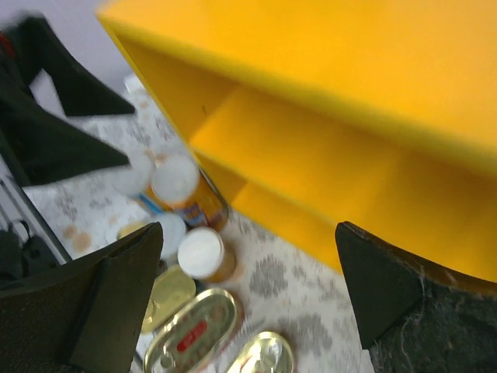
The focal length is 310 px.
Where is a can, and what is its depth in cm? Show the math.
Position in the image: (203, 328)
Endpoints: (173, 317), (212, 358)
Span in the image = √((212 - 173)² + (358 - 317)²) = 57 px
Actual span ≈ 7.5 cm
Depth = focal length × actual span / span in the image = 310 × 7.5 / 57 = 40.8 cm
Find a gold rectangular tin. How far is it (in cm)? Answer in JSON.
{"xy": [266, 353], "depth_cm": 36.9}
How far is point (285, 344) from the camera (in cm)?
36.6
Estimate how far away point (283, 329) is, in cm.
41.5
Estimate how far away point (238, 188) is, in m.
0.501
